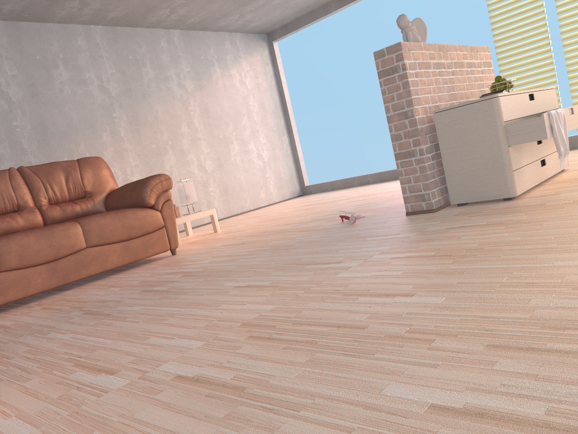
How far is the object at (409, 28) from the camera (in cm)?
330.5
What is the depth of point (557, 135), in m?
2.847
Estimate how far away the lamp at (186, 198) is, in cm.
511.7
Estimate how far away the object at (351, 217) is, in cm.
364.7
